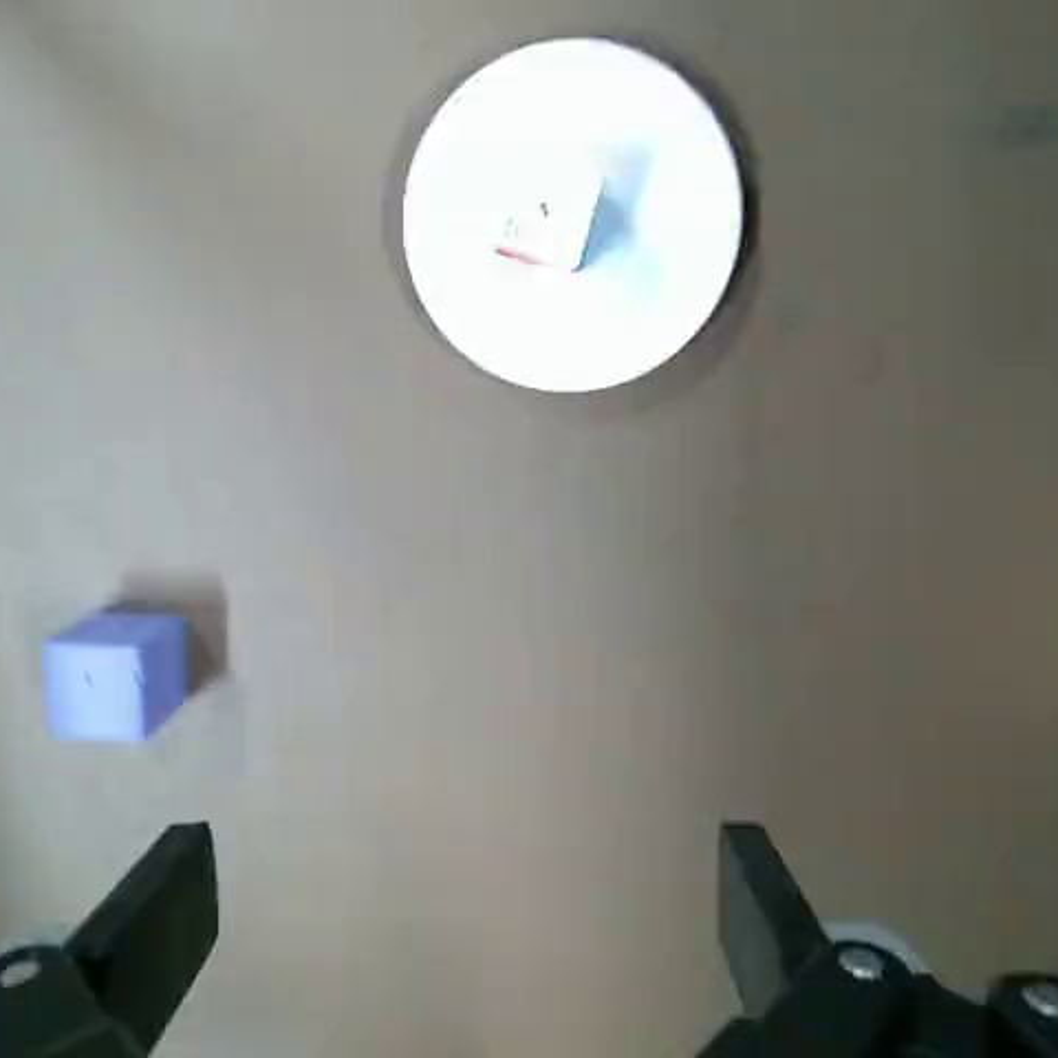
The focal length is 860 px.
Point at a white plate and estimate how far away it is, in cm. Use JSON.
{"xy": [684, 298], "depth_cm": 47.6}
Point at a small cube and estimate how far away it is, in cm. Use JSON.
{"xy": [552, 214], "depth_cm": 43.7}
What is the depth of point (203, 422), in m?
0.517
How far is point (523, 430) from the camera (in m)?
0.509
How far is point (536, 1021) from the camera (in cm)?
59.2
